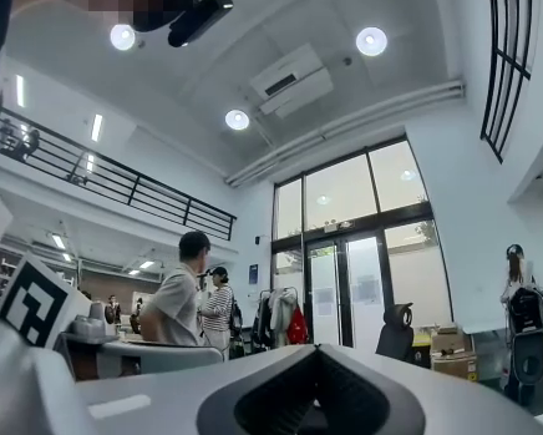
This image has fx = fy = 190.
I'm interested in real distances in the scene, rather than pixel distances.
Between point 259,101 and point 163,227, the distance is 332 cm.
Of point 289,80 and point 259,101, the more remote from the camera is point 259,101.
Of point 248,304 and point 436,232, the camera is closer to point 436,232.
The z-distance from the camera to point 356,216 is 321 cm.
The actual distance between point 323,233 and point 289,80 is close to 283 cm.
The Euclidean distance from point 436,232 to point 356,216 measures 142 cm.
